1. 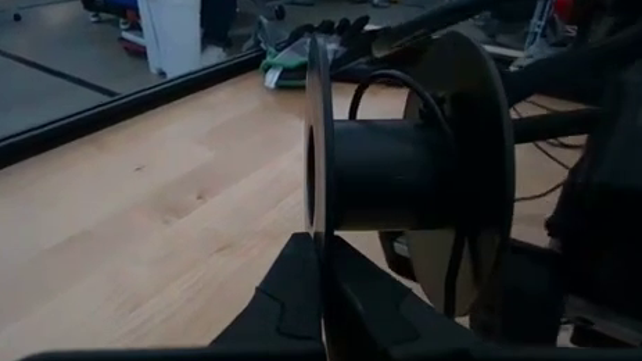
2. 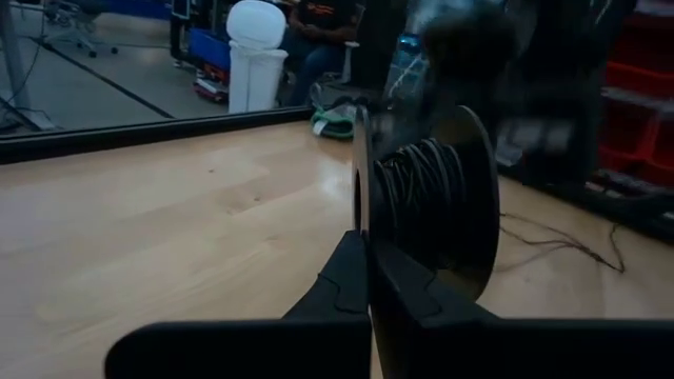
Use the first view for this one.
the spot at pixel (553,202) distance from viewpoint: 0.368 meters
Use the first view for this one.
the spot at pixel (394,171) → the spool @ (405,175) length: 0.003 meters
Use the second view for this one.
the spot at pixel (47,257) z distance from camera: 0.219 meters
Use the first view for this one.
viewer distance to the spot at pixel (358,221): 0.120 meters
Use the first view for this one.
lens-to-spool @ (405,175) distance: 0.117 meters
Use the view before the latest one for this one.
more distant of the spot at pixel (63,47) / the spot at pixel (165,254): The spot at pixel (63,47)
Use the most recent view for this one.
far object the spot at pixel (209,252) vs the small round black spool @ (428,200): The spot at pixel (209,252)
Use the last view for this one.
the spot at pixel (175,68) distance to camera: 3.871 meters
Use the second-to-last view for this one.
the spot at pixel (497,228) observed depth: 0.103 meters
